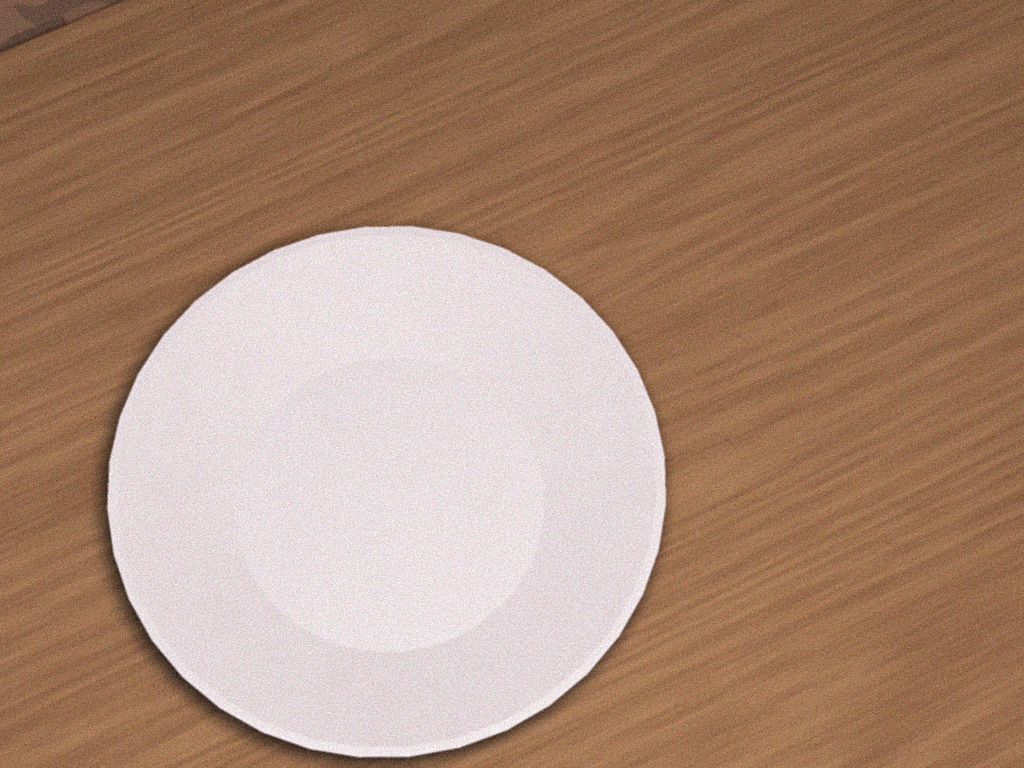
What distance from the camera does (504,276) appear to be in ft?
3.003

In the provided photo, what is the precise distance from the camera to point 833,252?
0.940m

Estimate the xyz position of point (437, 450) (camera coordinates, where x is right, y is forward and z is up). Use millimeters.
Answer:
(-24, 913, -22)

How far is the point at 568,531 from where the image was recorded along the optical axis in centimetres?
89.9

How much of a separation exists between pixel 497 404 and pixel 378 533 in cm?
5.8

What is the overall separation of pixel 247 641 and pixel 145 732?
43 mm

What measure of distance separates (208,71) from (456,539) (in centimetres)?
19.0

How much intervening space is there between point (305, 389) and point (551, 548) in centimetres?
9.7

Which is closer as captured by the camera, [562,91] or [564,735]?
[564,735]

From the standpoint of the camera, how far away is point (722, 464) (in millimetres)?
915

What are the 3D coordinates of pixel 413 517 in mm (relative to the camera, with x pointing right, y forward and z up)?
(-32, 905, -43)

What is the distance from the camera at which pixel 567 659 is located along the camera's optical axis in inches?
34.30

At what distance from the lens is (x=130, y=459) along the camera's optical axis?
2.931 feet

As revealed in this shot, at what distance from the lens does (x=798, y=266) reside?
36.96 inches

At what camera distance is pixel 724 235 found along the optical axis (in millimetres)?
943

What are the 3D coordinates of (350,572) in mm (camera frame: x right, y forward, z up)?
(-52, 899, -60)

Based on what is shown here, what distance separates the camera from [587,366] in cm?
90.7

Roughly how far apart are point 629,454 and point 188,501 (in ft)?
0.466

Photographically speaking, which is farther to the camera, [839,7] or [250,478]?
[839,7]

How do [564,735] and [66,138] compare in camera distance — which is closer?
[564,735]

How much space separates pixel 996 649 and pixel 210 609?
250 mm
